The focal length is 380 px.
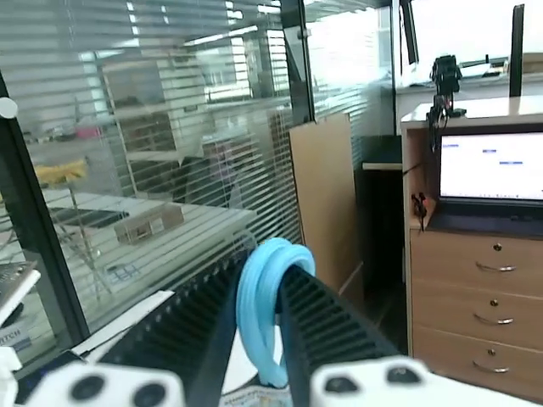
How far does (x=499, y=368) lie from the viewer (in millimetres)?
1179

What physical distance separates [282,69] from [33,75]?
73.1cm

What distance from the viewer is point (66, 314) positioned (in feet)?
2.363

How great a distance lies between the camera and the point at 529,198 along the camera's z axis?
1143 millimetres

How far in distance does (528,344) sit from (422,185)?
55.2 centimetres

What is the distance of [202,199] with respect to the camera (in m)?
0.981

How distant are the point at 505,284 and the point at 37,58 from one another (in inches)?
49.52

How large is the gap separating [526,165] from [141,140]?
106.2 centimetres

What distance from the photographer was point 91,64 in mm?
740

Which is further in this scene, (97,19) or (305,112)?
(305,112)

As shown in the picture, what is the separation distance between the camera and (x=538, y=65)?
1.677m

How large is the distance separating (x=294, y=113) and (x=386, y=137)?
72.7cm

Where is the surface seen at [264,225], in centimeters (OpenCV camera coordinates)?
(-1.1, 8.4, 118.3)

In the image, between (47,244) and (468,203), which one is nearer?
(47,244)

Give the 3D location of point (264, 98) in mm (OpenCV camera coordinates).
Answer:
(-11, -302, 1153)

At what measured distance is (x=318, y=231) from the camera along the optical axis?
136.1 cm

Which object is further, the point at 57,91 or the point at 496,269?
the point at 496,269

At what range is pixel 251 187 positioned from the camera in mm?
1128

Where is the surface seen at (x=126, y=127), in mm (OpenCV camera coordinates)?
(-298, -151, 811)

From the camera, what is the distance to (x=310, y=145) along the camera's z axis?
1.286 m

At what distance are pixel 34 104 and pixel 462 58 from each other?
1855mm
